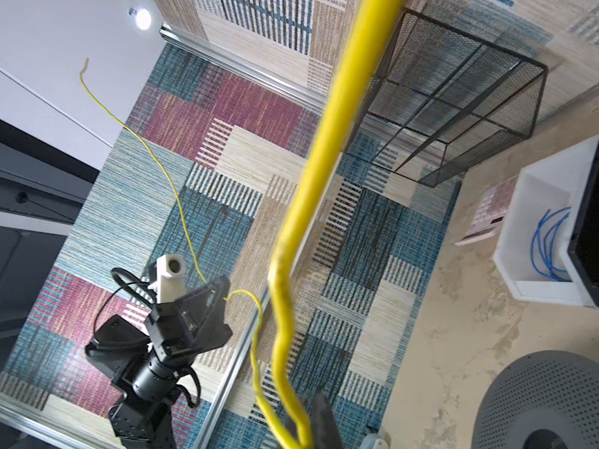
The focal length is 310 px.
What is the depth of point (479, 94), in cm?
61.7
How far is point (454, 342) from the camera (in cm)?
60.4
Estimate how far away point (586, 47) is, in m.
0.474
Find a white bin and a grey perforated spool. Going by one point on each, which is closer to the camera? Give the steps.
White bin: pixel (553, 181), depth ≈ 44.4 cm
Grey perforated spool: pixel (582, 444), depth ≈ 25.9 cm
Comparison: 25.9 < 44.4
Closer: grey perforated spool
